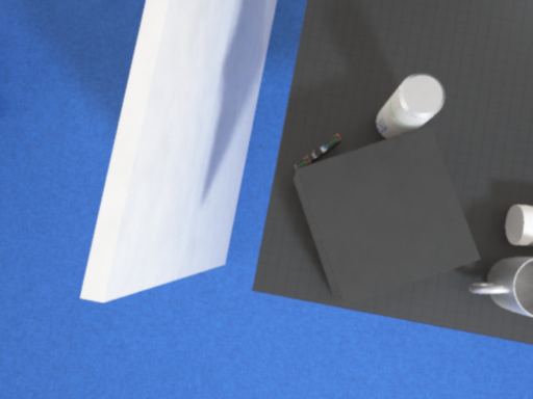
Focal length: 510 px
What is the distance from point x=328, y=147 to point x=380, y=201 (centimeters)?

11.3 centimeters

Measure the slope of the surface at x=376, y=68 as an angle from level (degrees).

0°

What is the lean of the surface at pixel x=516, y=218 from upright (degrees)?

0°

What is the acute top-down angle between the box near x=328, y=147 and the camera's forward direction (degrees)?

58°

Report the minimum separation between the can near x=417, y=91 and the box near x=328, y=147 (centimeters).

5.7 centimeters

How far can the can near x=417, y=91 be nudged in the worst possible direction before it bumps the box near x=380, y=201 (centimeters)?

0.4 centimeters

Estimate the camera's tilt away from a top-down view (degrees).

6°

